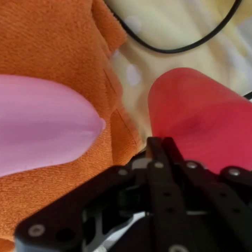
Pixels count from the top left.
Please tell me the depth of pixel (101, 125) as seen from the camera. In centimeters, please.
16.0 cm
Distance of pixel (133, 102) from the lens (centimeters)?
24.7 cm
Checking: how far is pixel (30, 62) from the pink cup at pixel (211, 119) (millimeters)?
115 mm
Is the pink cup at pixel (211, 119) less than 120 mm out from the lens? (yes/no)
No
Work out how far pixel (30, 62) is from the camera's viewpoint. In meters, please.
0.139 m
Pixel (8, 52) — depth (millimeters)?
132 mm
